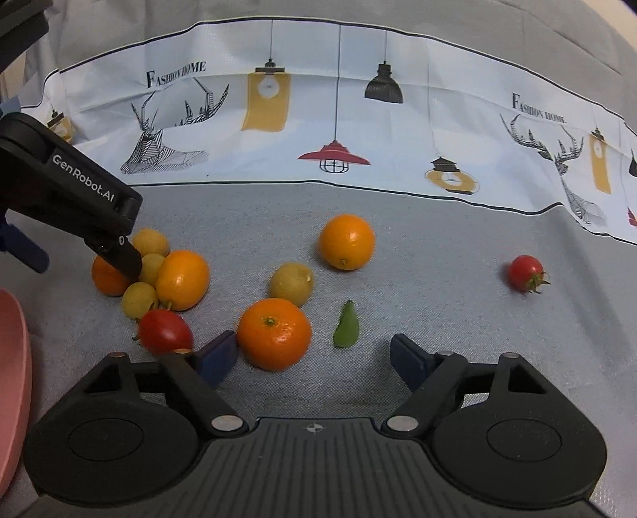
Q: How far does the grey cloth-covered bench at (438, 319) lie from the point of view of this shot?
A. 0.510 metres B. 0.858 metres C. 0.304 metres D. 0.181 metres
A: D.
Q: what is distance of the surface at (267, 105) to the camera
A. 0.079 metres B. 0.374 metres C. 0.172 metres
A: B.
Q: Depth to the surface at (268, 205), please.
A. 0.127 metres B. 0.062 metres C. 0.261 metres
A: C.
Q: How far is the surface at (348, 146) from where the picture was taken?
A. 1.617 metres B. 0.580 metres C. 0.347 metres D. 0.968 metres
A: C.
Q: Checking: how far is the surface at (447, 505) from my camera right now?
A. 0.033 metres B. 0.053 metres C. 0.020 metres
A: A.
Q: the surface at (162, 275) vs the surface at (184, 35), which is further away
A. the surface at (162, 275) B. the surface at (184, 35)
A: B.
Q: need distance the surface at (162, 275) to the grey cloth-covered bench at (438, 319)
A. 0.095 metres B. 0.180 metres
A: B.
